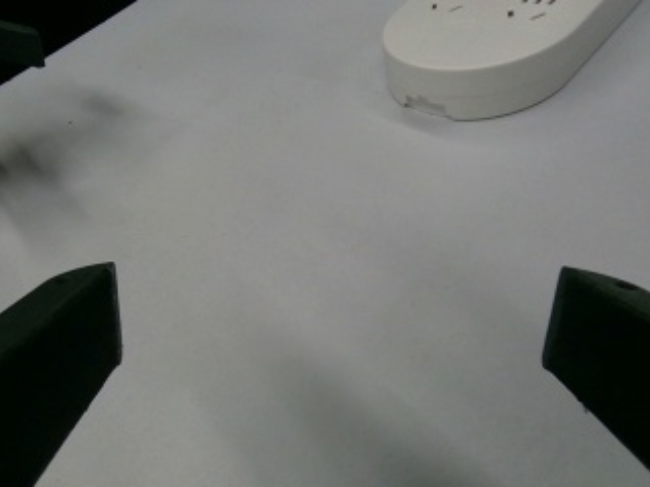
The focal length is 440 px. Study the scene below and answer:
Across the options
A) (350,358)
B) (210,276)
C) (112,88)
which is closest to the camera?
(350,358)

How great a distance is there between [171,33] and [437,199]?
0.342m

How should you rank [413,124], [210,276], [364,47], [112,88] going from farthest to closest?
1. [112,88]
2. [364,47]
3. [413,124]
4. [210,276]

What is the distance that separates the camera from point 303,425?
0.512 ft

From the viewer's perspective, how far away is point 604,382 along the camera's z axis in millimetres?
83

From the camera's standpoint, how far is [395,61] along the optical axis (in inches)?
9.13

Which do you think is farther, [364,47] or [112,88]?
[112,88]

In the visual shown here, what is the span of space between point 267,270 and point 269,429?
0.234 ft

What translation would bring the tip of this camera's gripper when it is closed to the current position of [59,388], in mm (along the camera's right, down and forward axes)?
(-42, 17, -45)

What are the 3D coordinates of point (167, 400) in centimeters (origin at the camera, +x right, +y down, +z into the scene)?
(-6.4, 6.4, 17.4)

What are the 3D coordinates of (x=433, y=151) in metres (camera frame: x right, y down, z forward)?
(0.053, -0.046, 0.224)

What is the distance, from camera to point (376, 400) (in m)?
0.155

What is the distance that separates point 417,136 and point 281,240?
0.294 ft

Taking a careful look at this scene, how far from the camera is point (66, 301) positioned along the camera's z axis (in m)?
0.071

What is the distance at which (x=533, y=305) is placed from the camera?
16.4 centimetres

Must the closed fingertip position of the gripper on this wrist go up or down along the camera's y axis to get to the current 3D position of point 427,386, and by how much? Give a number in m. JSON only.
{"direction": "down", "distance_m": 0.043}

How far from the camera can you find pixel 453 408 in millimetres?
148

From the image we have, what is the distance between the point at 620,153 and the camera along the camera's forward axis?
0.640ft

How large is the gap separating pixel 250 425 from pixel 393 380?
5.4 cm

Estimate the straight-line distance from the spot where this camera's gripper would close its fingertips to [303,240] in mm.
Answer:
97

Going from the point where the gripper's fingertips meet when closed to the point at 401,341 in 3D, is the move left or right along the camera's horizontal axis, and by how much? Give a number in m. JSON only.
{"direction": "right", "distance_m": 0.029}

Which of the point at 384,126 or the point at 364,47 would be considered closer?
the point at 384,126

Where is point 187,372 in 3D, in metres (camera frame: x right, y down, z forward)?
(-0.058, 0.054, 0.181)

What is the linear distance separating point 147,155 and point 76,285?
0.784 feet

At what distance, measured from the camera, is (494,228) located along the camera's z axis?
187 millimetres

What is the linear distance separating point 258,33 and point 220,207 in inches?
7.77

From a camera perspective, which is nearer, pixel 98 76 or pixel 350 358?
pixel 350 358
